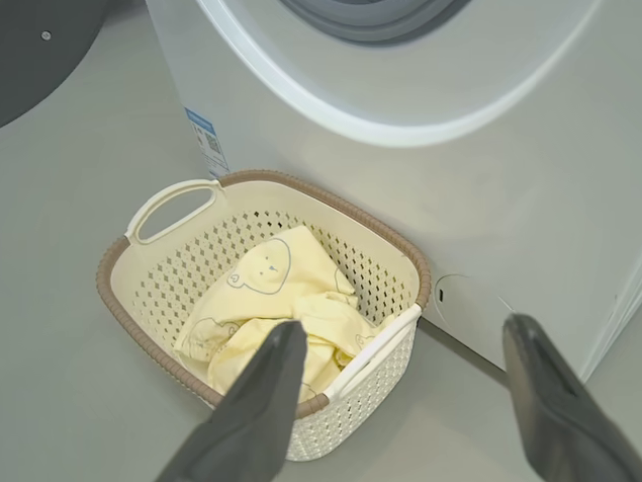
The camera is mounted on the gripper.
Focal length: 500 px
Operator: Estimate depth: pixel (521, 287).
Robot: 39.2 cm
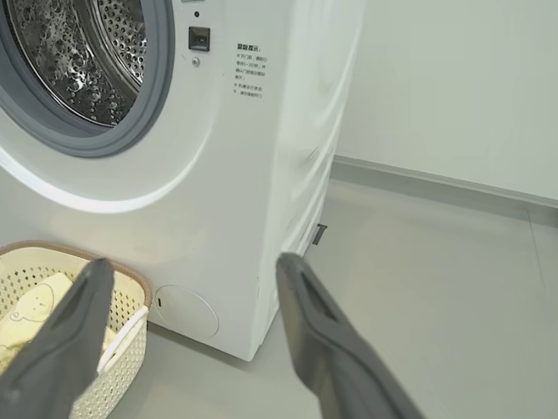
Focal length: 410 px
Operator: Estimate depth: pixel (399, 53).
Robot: 94.8 cm
